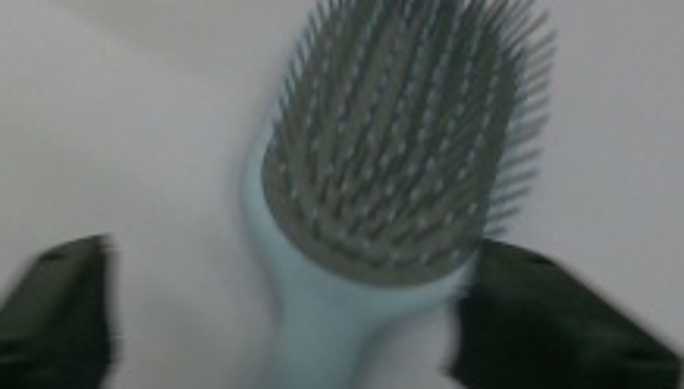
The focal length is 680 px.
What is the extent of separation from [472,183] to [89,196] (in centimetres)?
10.5

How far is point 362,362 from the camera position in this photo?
7.22 inches

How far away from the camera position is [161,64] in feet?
0.714

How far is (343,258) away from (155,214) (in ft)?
0.184

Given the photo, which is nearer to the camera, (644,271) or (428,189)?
(428,189)

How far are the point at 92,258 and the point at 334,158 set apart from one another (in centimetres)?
10.3

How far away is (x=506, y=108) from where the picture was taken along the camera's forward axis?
19.9cm

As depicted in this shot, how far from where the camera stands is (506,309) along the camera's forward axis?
0.089 metres

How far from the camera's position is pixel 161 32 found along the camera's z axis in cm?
22.4

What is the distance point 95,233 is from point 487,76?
118 mm

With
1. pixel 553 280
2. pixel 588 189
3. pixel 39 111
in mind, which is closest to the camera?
pixel 553 280

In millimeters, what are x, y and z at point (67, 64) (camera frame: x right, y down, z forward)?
(-87, -42, 209)

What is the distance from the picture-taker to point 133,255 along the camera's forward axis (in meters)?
0.182

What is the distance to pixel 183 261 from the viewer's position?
18.5 cm

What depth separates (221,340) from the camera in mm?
176

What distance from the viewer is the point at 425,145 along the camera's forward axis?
0.619 feet

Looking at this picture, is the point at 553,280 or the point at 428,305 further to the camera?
the point at 428,305

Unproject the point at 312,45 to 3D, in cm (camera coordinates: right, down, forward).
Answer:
(-1.0, -4.3, 20.6)

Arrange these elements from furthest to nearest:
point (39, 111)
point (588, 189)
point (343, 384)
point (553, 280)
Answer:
1. point (588, 189)
2. point (39, 111)
3. point (343, 384)
4. point (553, 280)

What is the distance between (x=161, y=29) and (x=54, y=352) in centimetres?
17.6

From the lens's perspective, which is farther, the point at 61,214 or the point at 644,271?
the point at 644,271

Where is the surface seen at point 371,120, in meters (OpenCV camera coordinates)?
(0.007, -0.020, 0.191)

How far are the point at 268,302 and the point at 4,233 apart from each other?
0.247ft
